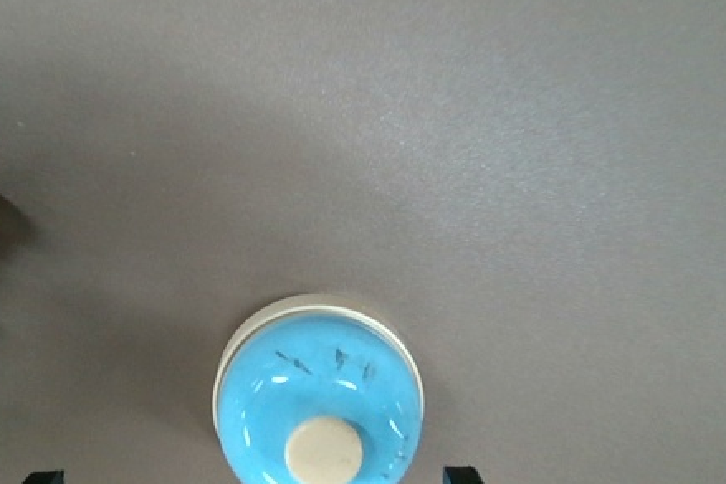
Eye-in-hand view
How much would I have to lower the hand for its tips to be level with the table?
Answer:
around 4.0 centimetres
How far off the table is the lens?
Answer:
around 19.2 centimetres
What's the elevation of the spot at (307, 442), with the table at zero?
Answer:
around 3.8 centimetres
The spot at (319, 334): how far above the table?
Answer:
around 2.3 centimetres
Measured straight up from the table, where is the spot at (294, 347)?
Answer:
around 2.6 centimetres
